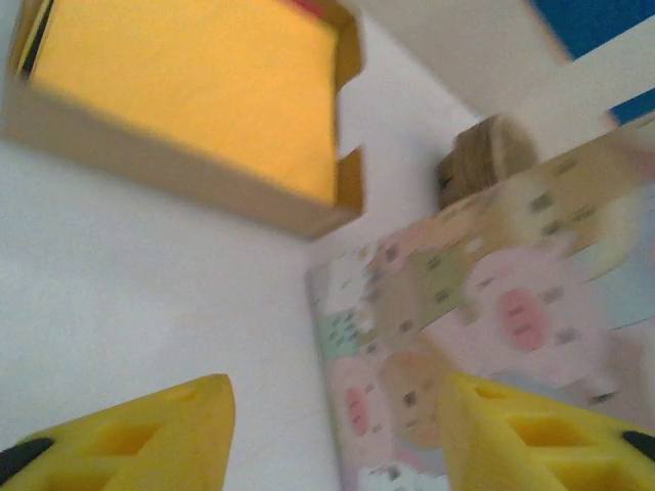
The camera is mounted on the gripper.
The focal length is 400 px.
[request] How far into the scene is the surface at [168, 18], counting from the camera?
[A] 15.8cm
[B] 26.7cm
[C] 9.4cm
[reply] B
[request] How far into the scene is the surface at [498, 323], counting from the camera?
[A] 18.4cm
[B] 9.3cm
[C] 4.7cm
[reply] A
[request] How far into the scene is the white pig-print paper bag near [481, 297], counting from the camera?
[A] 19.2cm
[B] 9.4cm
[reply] A
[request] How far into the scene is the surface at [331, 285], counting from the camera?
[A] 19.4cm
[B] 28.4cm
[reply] B
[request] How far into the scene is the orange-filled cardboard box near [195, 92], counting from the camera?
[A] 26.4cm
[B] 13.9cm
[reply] A
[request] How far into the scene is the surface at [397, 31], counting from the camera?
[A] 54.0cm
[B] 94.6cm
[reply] A
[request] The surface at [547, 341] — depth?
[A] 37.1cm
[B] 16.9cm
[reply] B
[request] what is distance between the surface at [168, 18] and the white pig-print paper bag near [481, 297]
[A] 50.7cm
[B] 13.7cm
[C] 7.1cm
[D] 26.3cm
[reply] D
